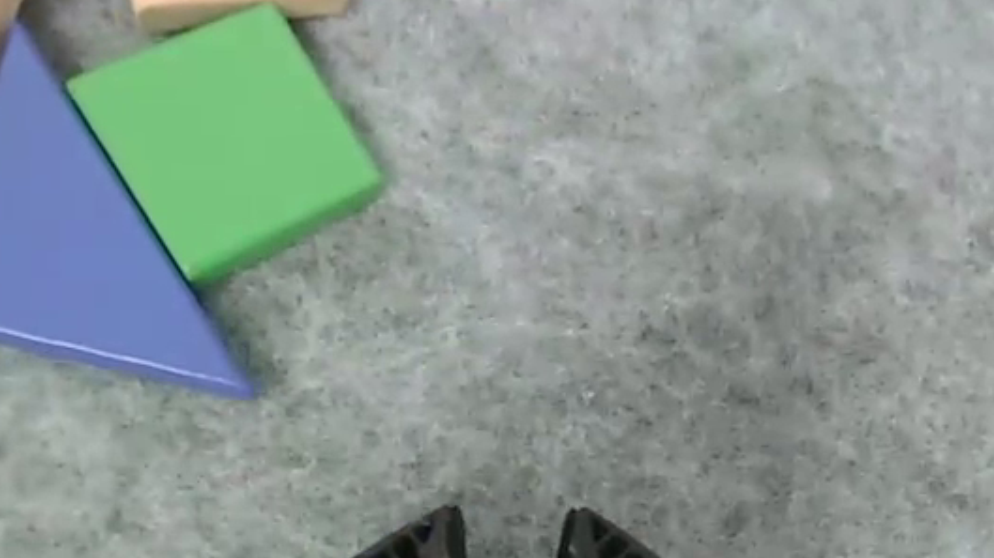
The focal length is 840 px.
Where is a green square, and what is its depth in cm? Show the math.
Position in the image: (222, 138)
Edge pixels: (168, 39), (295, 241)
Span in pixels = sqrt((295 - 168)**2 + (241 - 39)**2) = 239 px
Actual span ~ 3.8 cm
Depth = focal length * actual span / span in pixels = 840 * 3.8 / 239 = 13.4 cm
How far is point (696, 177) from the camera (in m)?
0.16
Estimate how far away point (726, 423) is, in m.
0.16
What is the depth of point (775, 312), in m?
0.16
